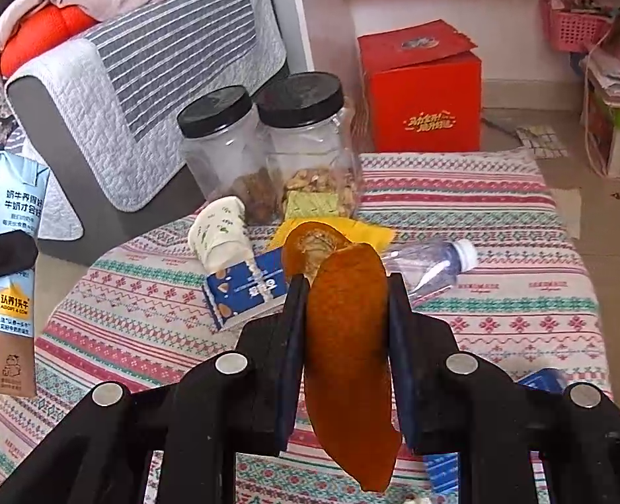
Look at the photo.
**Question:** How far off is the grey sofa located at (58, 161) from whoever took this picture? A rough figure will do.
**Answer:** 61 centimetres.

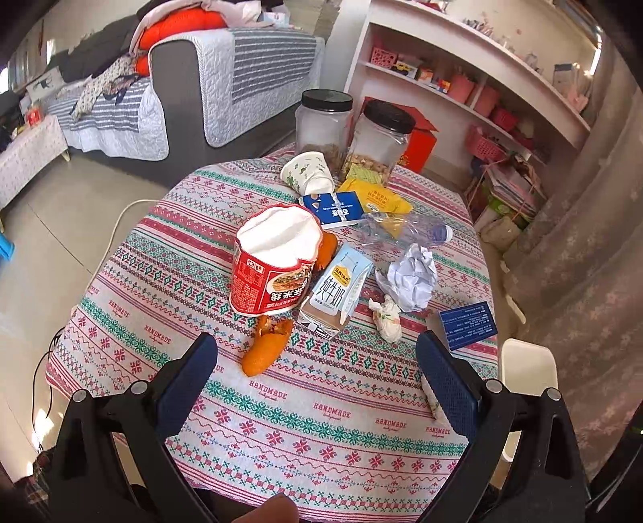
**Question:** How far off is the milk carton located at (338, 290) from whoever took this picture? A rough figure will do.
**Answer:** 29 centimetres.

